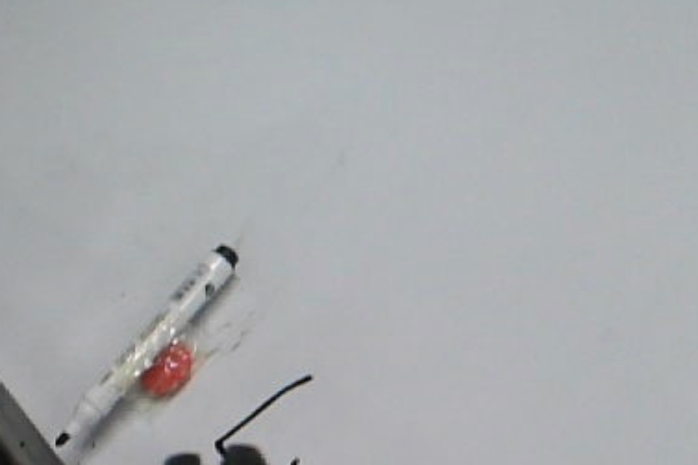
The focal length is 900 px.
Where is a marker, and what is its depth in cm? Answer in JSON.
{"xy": [213, 273], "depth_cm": 45.8}
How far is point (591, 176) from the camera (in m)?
0.391
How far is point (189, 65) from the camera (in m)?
0.583
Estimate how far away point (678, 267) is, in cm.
35.2
